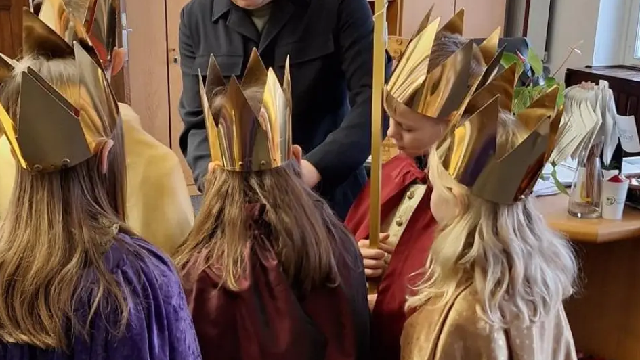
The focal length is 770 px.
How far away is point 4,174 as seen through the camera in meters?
1.21

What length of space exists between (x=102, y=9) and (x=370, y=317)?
2.83 feet

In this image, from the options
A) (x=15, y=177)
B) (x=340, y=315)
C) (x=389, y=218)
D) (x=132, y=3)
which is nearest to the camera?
(x=15, y=177)

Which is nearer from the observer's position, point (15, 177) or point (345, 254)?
point (15, 177)

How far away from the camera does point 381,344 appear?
1.37 meters

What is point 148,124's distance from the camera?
4.61 m

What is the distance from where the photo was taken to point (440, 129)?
1409 millimetres

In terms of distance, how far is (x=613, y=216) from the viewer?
216cm

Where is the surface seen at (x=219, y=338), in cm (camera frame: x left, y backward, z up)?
(16, -118, -24)

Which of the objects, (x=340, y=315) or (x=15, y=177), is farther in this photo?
(x=340, y=315)

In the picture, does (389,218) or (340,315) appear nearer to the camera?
(340,315)

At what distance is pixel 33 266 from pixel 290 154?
1.51 feet

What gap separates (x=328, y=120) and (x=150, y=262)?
0.93 metres

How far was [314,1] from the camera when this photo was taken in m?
1.79

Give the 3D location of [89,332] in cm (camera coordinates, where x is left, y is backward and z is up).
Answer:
(30, -97, -20)

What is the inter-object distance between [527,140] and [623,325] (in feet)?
5.26

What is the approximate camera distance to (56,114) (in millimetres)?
957

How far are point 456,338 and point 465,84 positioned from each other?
45 cm

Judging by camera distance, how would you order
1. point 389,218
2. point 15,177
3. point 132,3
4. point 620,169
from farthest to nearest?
point 132,3
point 620,169
point 389,218
point 15,177

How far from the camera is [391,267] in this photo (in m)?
1.39

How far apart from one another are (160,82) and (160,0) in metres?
0.48

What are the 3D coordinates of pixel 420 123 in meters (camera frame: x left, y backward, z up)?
(-0.18, -1.41, 0.10)

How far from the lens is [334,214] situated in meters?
1.33
